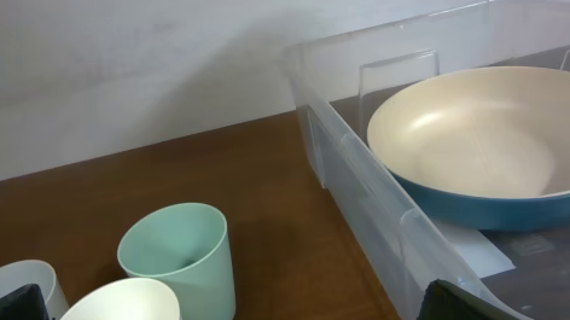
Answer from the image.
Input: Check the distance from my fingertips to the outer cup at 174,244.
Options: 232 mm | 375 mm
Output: 232 mm
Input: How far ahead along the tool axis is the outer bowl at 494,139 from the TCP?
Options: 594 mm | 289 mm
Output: 289 mm
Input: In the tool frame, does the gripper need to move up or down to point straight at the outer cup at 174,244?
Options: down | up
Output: down
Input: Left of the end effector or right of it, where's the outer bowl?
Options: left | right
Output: right
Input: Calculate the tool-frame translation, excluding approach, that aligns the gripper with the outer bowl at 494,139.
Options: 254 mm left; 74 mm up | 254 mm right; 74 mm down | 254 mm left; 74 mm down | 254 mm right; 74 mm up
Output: 254 mm right; 74 mm down
